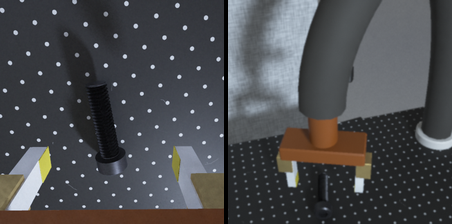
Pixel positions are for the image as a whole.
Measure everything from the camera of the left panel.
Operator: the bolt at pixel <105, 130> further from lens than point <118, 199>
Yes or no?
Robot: no
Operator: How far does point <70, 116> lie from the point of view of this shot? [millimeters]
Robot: 221 millimeters
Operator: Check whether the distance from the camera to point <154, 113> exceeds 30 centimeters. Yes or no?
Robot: no
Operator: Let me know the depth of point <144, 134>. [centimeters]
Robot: 22.5 centimeters
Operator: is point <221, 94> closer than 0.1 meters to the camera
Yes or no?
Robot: no
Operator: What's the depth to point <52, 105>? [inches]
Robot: 8.6 inches
